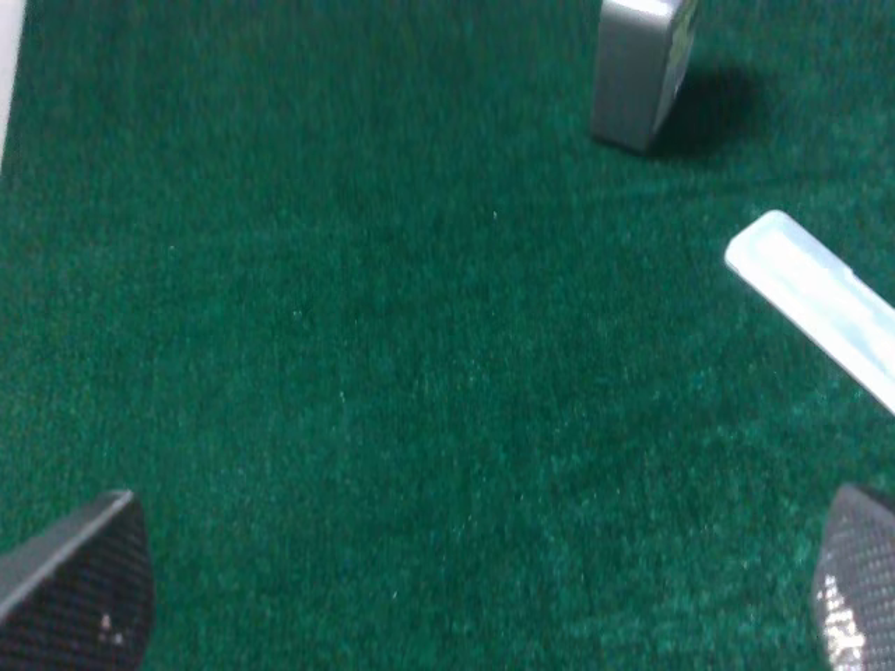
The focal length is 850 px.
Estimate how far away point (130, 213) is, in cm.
47.3
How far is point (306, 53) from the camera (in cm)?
51.5
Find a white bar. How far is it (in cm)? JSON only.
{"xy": [775, 255], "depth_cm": 42.1}
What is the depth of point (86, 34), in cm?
53.4
